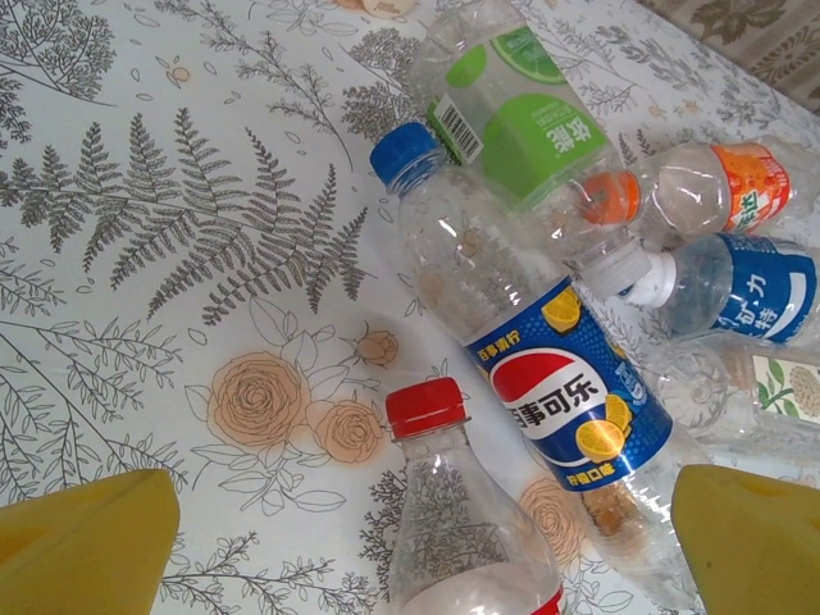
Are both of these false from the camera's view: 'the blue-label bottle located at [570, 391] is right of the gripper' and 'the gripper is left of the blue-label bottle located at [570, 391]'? no
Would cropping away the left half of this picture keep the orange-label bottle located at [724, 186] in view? yes
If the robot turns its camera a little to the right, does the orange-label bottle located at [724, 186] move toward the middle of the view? yes
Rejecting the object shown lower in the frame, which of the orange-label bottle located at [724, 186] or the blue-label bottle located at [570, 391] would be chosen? the orange-label bottle
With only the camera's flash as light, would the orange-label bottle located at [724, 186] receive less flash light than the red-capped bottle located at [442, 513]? yes
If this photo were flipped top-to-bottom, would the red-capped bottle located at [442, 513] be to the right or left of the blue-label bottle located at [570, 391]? left
